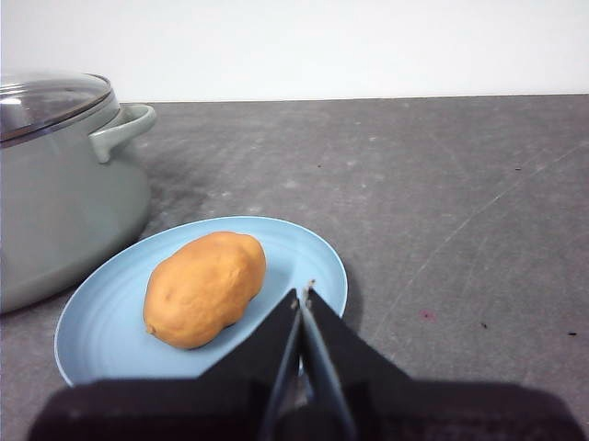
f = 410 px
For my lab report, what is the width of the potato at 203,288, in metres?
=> About 0.062 m.
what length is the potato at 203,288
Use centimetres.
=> About 9.4 cm.
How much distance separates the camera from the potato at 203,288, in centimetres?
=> About 26.3 cm.
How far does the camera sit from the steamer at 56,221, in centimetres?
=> About 30.5 cm.
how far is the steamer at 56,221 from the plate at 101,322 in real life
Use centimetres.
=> About 8.0 cm.
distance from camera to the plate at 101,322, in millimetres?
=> About 303 mm.
